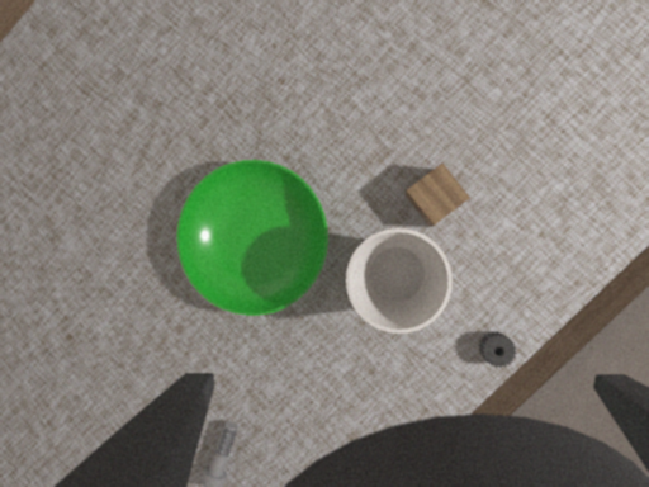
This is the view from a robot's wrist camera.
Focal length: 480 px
The estimated distance from the cup at x=398, y=280 to pixel x=449, y=85 is 206 mm.
Looking through the camera, the cup at x=398, y=280 is about 488 mm away.
From the viewpoint of this photo, pixel x=449, y=85 is 485 mm away.
